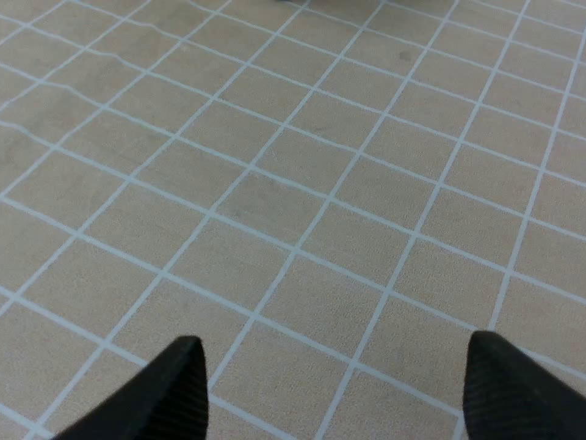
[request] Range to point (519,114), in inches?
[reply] Point (519,114) sits about 13.3 inches away.
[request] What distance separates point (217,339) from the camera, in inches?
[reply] I'd say 9.3 inches.
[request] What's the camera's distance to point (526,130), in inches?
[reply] Maybe 13.0 inches.
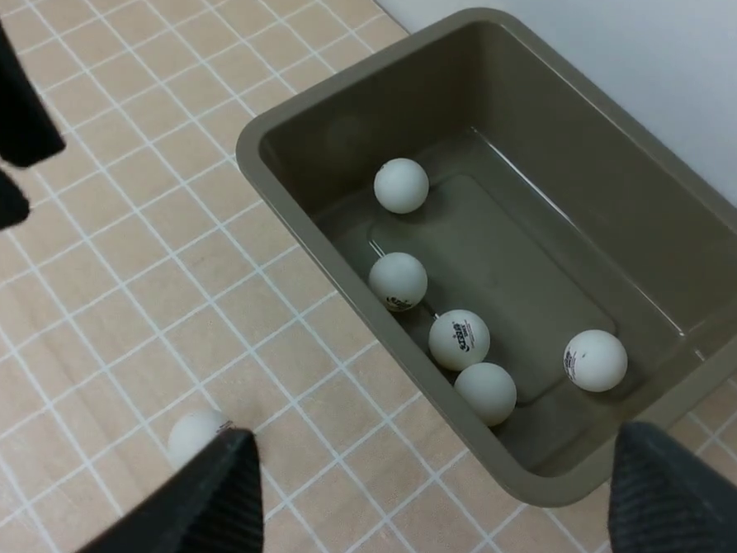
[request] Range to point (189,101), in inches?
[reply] Point (189,101) sits about 24.1 inches away.
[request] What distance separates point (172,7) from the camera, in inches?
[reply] I'd say 26.1 inches.
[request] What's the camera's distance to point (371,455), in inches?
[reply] Maybe 18.5 inches.
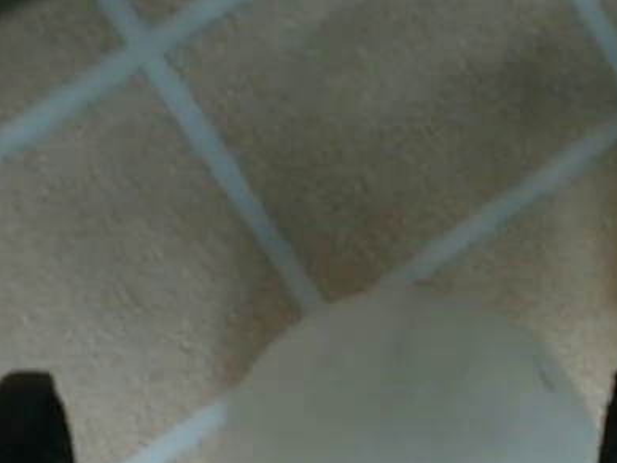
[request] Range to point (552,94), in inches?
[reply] Point (552,94) sits about 6.7 inches away.
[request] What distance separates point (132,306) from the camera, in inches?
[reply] I'd say 6.4 inches.
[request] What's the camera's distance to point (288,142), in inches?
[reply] Maybe 6.5 inches.
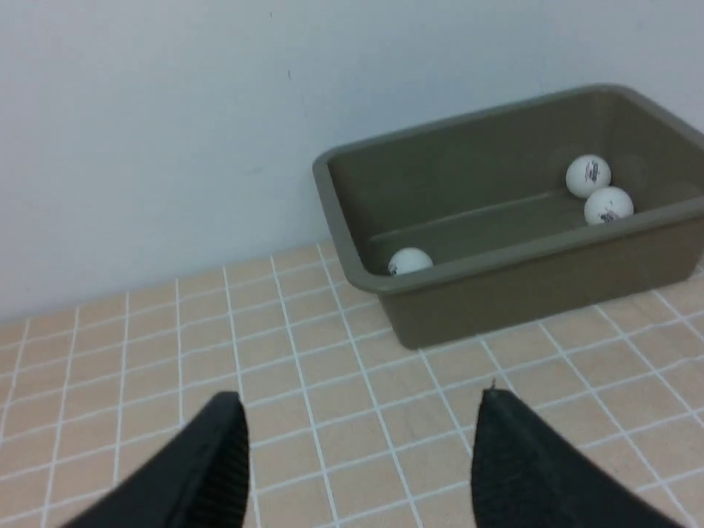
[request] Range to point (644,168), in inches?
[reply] Point (644,168) sits about 23.1 inches away.
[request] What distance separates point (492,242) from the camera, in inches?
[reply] I'd say 24.1 inches.
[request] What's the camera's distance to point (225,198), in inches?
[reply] Maybe 24.8 inches.
